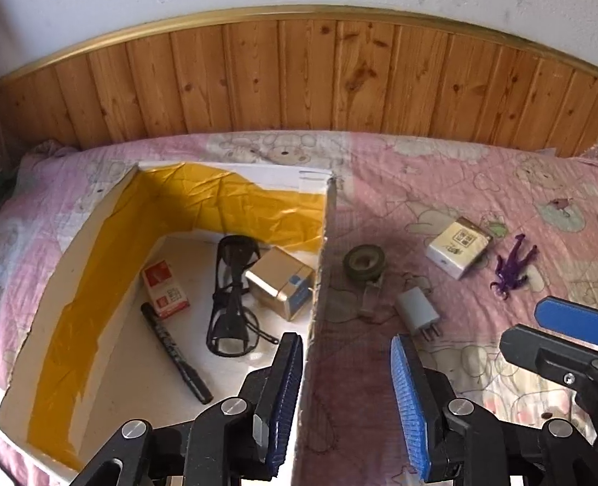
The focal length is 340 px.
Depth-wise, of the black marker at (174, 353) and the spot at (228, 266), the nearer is the black marker at (174, 353).
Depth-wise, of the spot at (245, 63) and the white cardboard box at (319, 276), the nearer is the white cardboard box at (319, 276).
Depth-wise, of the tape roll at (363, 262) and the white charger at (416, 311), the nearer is the white charger.
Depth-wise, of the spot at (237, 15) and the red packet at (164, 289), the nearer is the red packet at (164, 289).
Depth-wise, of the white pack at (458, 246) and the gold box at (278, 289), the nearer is the gold box.
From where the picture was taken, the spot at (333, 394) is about 27.1 cm away.
